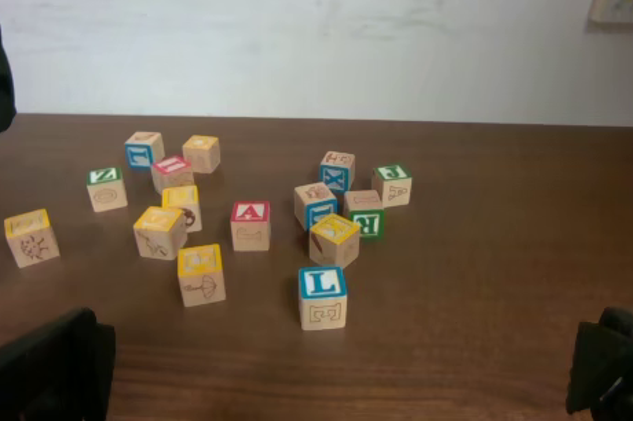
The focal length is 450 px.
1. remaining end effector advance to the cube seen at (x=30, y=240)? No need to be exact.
23 centimetres
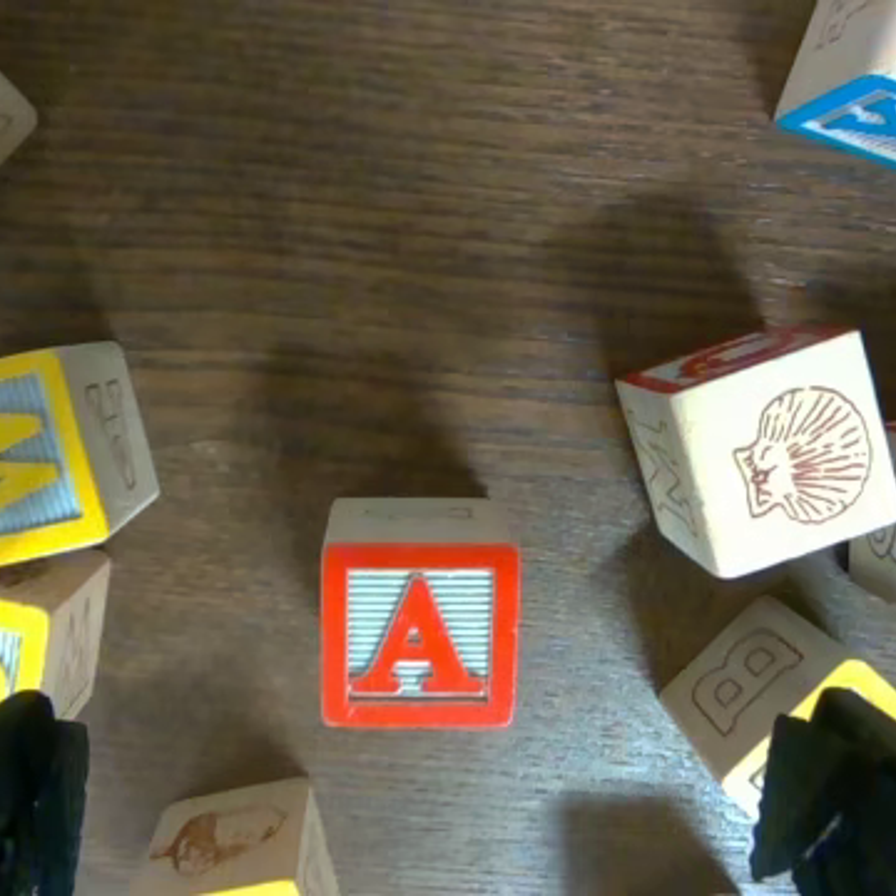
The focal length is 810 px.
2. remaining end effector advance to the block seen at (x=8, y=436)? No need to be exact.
4 centimetres
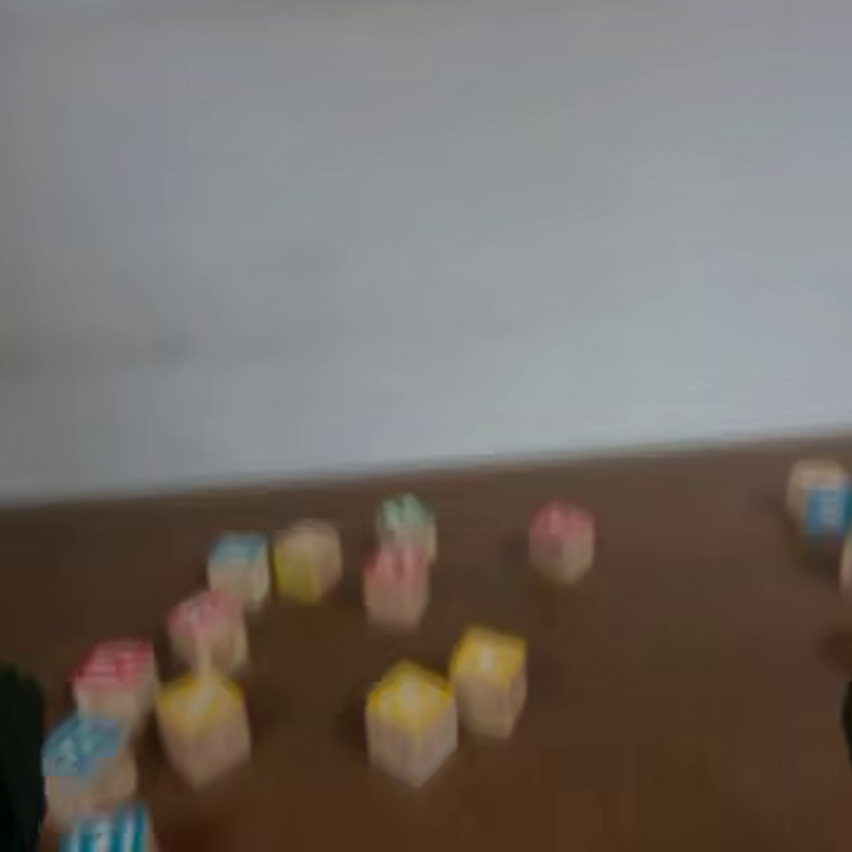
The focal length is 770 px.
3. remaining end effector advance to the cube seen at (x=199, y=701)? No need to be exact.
19 centimetres
